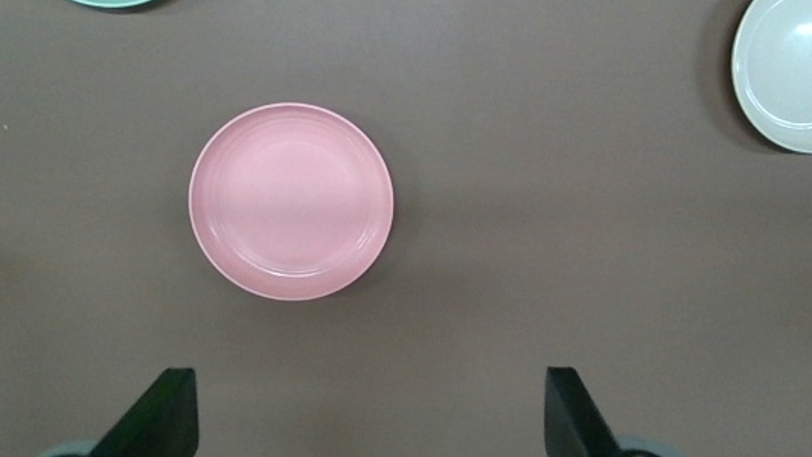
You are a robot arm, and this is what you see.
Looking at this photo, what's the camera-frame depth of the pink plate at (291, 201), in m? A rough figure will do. approximately 0.60 metres
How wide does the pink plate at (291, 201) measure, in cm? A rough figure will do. approximately 20 centimetres
